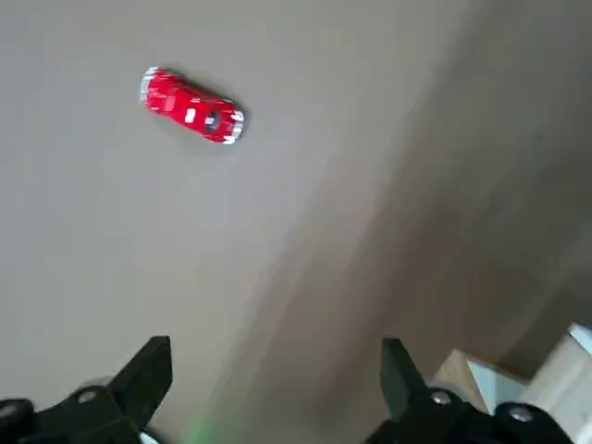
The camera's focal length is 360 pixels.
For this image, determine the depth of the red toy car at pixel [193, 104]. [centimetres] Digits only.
37.4
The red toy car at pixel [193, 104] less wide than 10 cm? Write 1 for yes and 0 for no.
1
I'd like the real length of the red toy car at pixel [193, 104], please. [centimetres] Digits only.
12.9
